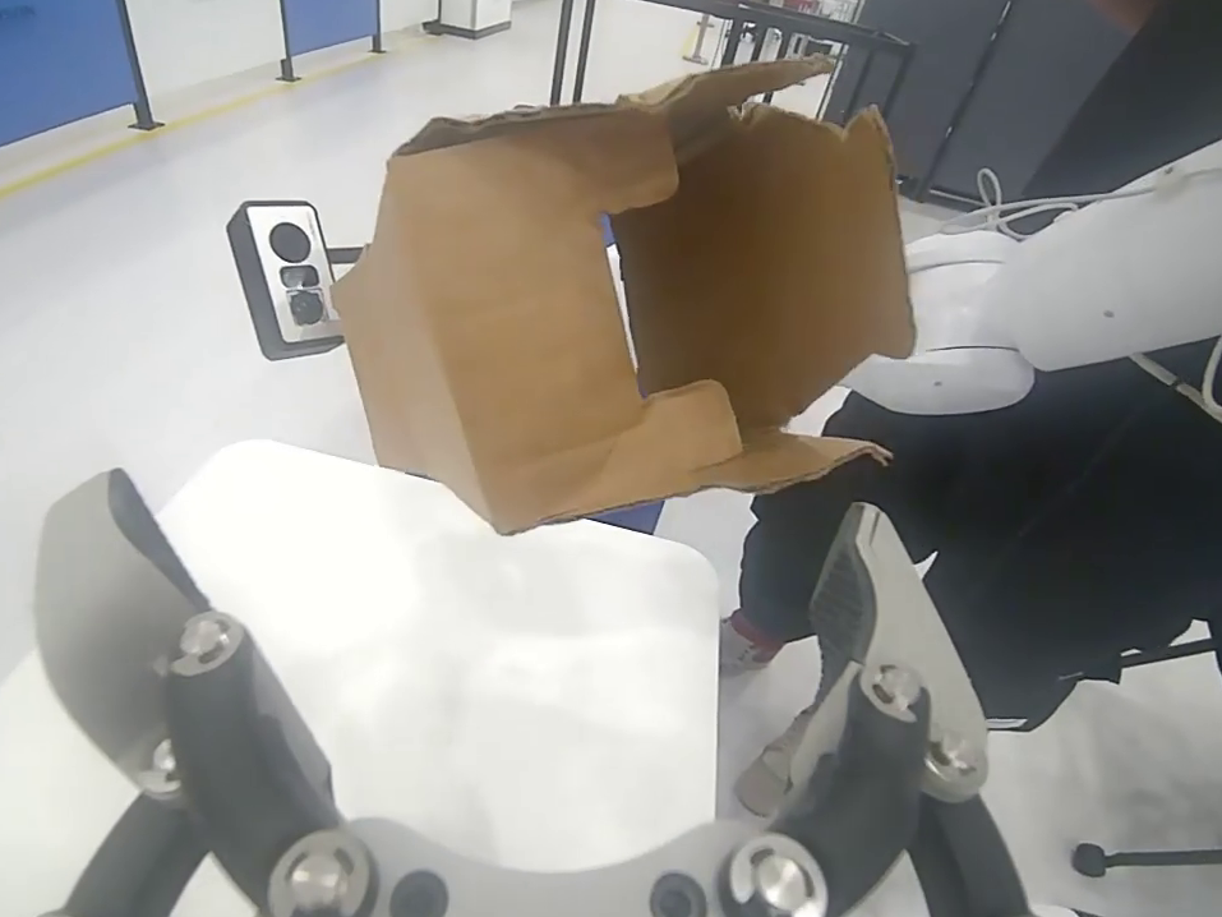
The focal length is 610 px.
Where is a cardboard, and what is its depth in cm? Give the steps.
Pixel: (757, 229)
Endpoints: (591, 105), (662, 497)
Span in the image = sqrt((662 - 591)^2 + (497 - 105)^2) = 398 px
Real span ≈ 8.0 cm
Distance from the camera = focal length * real span / span in the image = 610 * 8.0 / 398 = 12.3 cm
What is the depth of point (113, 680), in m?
0.076
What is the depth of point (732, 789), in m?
1.176
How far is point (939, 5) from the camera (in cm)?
330.2
